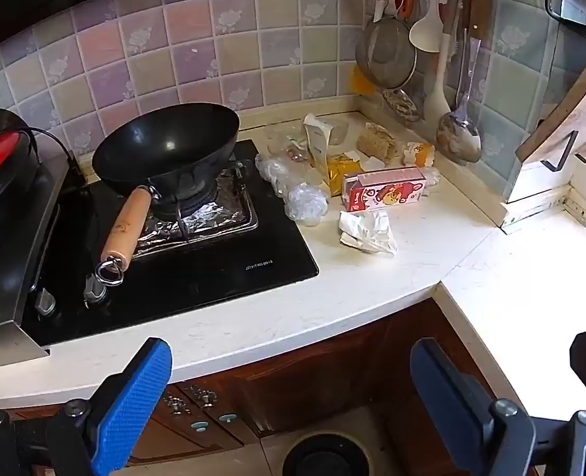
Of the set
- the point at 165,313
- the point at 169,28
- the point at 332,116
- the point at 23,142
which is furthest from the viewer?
the point at 332,116

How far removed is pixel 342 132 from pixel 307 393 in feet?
1.865

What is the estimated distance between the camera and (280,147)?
67.6 cm

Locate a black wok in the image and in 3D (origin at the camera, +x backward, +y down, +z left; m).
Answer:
(167,143), at (-0.535, -0.172, 0.224)

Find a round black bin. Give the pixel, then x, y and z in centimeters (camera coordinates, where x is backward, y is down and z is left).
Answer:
[326, 471], at (-77.4, 69.1, -10.1)

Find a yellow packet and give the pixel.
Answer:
[340,169]

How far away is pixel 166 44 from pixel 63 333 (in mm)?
596

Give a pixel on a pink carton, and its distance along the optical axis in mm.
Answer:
(387, 187), 491 mm

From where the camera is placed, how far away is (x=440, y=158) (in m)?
0.587

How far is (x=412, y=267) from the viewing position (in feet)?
1.419

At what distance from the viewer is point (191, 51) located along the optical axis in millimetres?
604

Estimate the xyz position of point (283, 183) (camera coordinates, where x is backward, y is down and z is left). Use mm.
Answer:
(-546, -93, 16)

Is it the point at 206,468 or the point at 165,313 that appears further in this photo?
the point at 206,468

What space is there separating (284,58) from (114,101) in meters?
0.408

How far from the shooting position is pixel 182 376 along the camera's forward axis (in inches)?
13.86

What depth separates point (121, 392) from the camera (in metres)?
0.073

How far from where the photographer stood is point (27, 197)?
18.27 inches

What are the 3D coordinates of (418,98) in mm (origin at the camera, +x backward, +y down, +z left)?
(-558, -275, -243)

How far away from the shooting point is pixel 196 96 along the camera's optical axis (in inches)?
26.71

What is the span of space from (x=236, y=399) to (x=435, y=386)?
19.89 inches

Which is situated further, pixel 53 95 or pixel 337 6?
pixel 337 6

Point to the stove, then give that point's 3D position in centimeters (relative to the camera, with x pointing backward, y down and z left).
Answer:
[195,258], at (-44.8, 2.8, 13.9)
